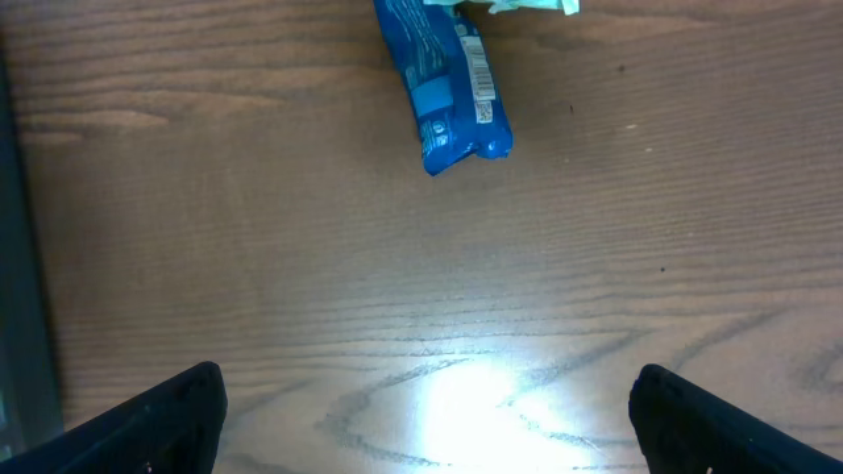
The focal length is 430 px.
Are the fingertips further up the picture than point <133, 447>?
yes
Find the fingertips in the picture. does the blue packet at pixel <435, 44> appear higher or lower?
higher
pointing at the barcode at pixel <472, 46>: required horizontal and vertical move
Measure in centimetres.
right by 2.6 cm and up by 6.3 cm
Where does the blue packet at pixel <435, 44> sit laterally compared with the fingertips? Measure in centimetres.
right by 0.6 cm
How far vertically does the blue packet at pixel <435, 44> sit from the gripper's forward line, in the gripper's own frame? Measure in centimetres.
up by 6.5 cm
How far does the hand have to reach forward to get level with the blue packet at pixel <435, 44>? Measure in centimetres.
approx. 18.5 cm
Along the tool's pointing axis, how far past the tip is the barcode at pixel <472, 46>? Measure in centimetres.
approx. 18.4 cm
